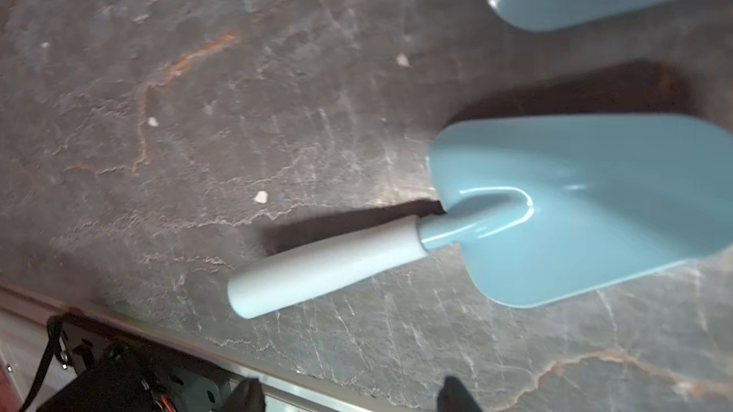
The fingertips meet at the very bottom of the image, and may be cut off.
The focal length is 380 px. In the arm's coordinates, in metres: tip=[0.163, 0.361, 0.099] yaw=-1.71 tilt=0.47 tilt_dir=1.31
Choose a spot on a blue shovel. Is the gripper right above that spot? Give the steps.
Blue shovel: pixel (581, 200)
Spot straight below the gripper: (430, 249)
Offset right in the picture ≈ 0.049 m
Offset up in the picture ≈ 0.027 m
Picture right, in the arm's axes = (cos(yaw), sin(yaw)) = (cos(-1.71), sin(-1.71)) = (-0.139, -0.990)
Picture up, in the arm's axes = (-sin(yaw), cos(yaw)) = (0.990, -0.139)
Move = offset right * picture right + offset up * picture up = 0.049 * (-0.139, -0.990) + 0.027 * (0.990, -0.139) = (0.020, -0.052) m
Target = tip + move = (0.163, 0.361) + (0.020, -0.052) = (0.183, 0.309) m
Length of the move = sqrt(0.020^2 + (-0.052)^2) = 0.056 m
Lined up (within 0.02 m)? 0.056 >= 0.02, so no
